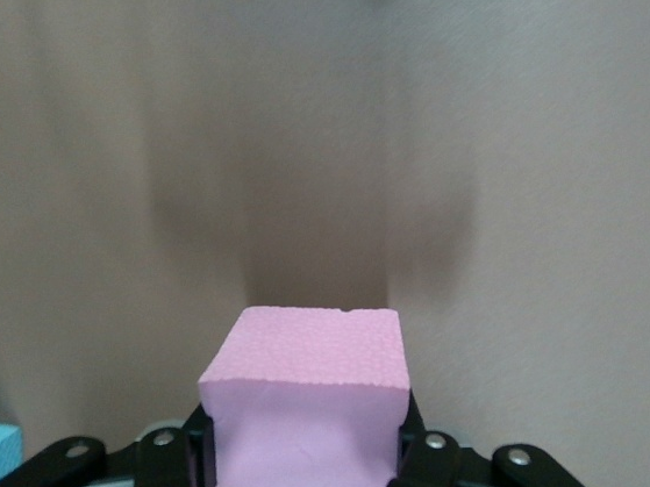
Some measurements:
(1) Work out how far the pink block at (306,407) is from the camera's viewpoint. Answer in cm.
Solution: 12.1
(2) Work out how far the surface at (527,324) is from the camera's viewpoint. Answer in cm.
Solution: 19.3
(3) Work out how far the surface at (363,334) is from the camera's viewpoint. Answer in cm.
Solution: 15.3
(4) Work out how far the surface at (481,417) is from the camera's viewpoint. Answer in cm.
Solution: 20.1
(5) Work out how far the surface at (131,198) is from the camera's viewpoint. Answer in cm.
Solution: 22.0
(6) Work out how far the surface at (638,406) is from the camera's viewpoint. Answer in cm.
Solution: 18.8
